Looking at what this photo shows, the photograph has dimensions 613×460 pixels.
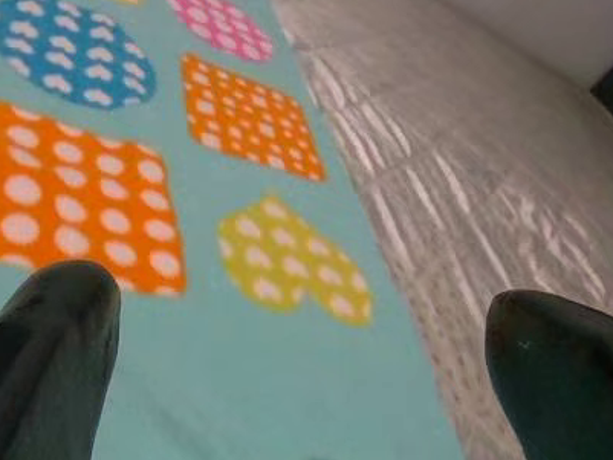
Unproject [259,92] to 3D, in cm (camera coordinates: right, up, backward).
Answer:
(-4.6, 13.2, -61.4)

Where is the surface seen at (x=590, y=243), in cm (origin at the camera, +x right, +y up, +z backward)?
(39.9, -2.1, -90.5)

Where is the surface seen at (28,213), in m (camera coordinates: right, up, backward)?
(-0.150, 0.009, -0.331)

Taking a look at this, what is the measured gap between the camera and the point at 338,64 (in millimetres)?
810

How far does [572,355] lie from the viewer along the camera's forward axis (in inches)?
3.20

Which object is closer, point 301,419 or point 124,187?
point 301,419

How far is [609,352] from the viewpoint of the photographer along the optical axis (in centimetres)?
7.7

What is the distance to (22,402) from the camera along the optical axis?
0.063 metres

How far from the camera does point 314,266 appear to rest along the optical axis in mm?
456

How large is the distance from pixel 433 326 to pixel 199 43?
34.9 cm

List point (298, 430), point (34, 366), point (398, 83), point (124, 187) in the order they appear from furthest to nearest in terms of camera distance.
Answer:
1. point (398, 83)
2. point (124, 187)
3. point (298, 430)
4. point (34, 366)

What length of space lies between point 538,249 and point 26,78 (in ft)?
1.941

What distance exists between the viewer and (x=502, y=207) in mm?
793

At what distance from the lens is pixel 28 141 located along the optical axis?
371 mm

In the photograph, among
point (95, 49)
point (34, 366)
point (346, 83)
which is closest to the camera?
point (34, 366)

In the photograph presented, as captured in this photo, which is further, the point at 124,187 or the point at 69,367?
the point at 124,187

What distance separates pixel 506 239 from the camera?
2.378 feet

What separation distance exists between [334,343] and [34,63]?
11.15 inches

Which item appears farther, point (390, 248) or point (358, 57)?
point (358, 57)

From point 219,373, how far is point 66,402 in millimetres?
258

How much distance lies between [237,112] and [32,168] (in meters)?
0.235

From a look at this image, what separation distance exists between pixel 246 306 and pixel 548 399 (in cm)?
30.3

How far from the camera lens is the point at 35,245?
0.318 meters
